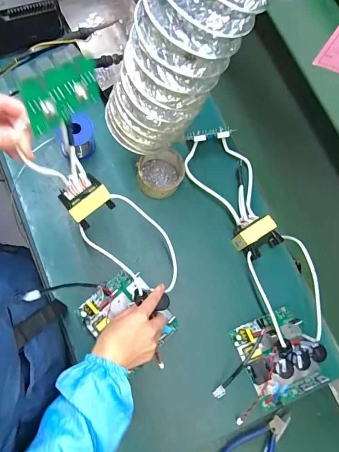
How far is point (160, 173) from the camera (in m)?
0.586
